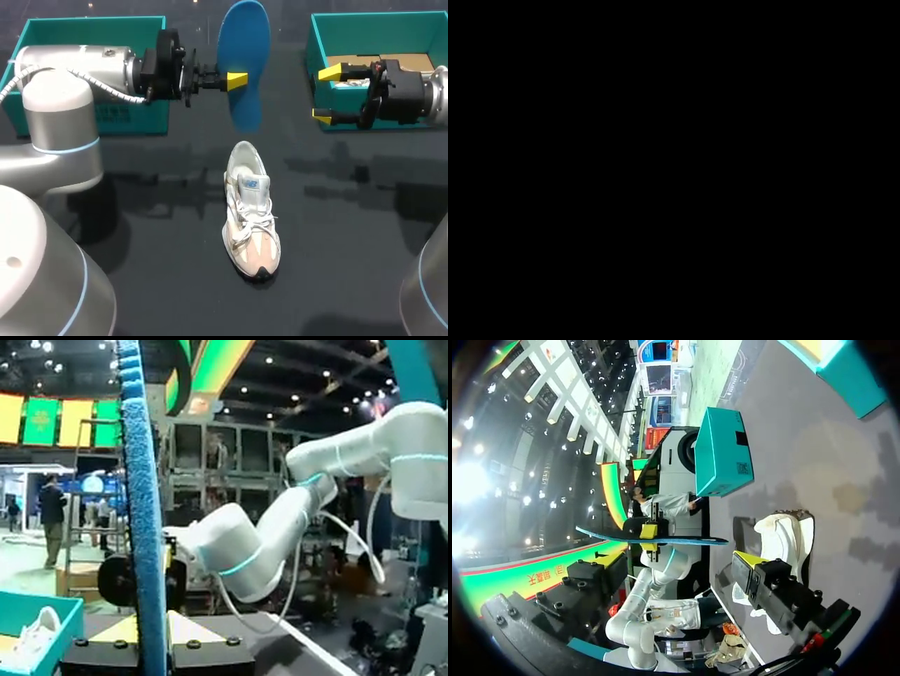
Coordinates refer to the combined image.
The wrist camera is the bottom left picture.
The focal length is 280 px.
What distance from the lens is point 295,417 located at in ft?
23.517

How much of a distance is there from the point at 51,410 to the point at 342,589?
6630 mm

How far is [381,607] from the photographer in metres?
2.451

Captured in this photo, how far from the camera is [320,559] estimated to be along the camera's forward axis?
9.368ft

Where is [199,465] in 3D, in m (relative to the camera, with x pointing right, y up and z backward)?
(-0.208, 0.362, -2.410)

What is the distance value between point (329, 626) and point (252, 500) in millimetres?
1449

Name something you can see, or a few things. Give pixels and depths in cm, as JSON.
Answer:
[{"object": "insole", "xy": [138, 524], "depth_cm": 7.1}]

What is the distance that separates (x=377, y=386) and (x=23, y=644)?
8119mm

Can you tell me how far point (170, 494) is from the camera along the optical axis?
2.431 m

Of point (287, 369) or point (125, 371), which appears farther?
point (287, 369)

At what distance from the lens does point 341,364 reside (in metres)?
5.638

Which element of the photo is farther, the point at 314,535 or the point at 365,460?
the point at 314,535

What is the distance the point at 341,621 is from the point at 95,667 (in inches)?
119.93

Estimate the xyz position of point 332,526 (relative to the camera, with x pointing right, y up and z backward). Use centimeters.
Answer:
(108.4, -17.4, -269.0)

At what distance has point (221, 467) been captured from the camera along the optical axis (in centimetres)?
241.6

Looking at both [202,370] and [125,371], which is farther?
[202,370]

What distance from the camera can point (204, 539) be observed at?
471 millimetres

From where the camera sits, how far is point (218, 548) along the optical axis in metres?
0.468
